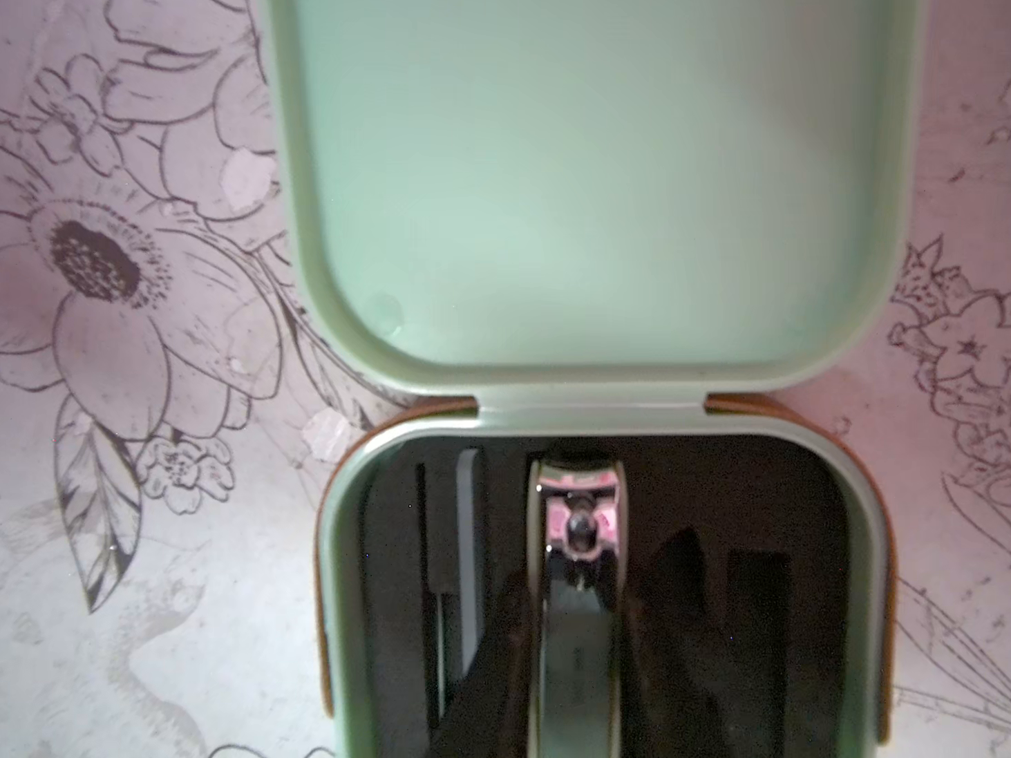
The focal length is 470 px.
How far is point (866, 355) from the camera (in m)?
0.100
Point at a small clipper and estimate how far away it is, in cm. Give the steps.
Pixel: (578, 491)
Opposite edges: (537, 608), (618, 608)
Apparent size = 618 - 537 = 81 px
Real size: about 1.4 cm
Depth = focal length * real size / apparent size = 470 * 1.4 / 81 = 8.1 cm
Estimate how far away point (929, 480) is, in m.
0.102
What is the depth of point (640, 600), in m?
0.079
